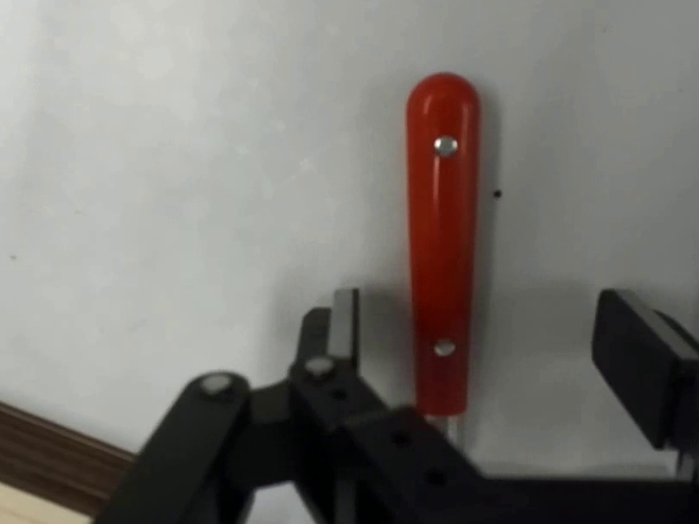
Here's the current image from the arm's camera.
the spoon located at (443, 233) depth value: 15.3 cm
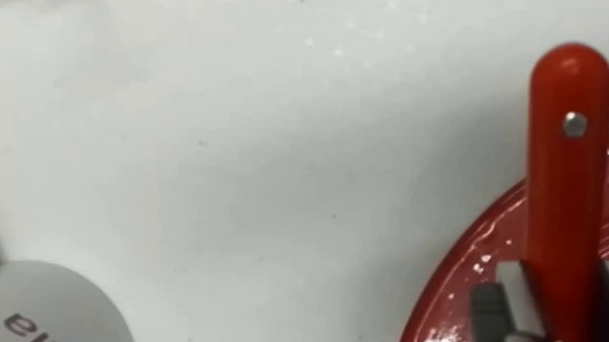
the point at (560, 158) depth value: 14.5 cm
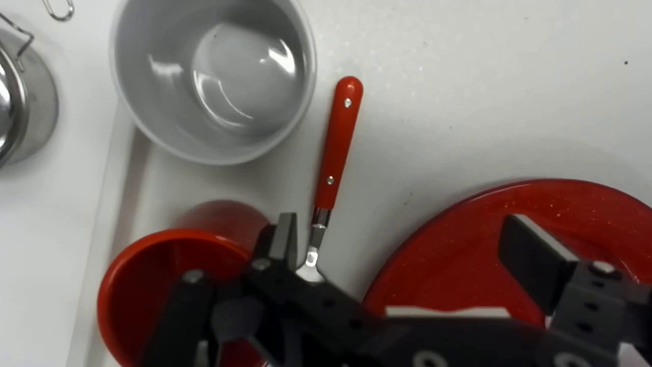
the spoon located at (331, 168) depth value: 24.6 cm
